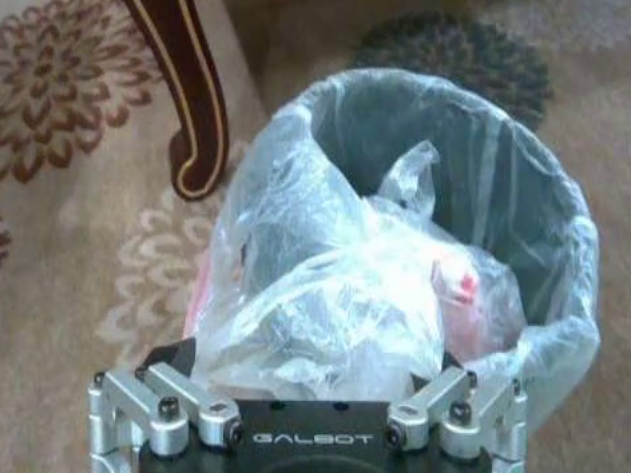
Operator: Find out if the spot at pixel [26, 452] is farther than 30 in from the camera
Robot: no
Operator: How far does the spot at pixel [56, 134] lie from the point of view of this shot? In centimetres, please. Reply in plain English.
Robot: Seen from the camera, the spot at pixel [56, 134] lies at a depth of 77.6 cm.
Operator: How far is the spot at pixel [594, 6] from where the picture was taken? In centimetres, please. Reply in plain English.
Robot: The spot at pixel [594, 6] is at a depth of 97.5 cm.
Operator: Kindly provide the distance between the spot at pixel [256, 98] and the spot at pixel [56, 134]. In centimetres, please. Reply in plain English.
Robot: The spot at pixel [56, 134] lies at a distance from the spot at pixel [256, 98] of about 38.3 cm.
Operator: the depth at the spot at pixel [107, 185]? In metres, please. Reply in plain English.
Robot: Measured from the camera, the spot at pixel [107, 185] is 0.703 m away.
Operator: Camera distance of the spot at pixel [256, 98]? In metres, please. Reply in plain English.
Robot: From where the picture was taken, the spot at pixel [256, 98] is about 0.825 m away.
